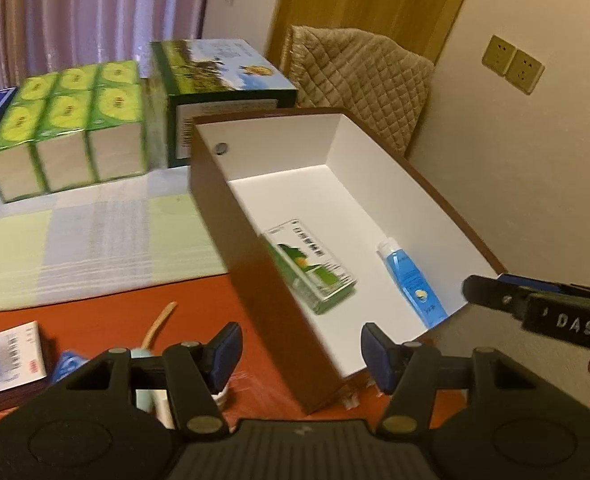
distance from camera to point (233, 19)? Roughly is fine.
80 cm

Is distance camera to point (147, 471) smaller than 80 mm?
yes

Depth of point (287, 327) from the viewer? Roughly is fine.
26 cm

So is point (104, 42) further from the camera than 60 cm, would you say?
yes

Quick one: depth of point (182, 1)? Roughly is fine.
107 cm

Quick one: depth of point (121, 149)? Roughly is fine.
40 cm

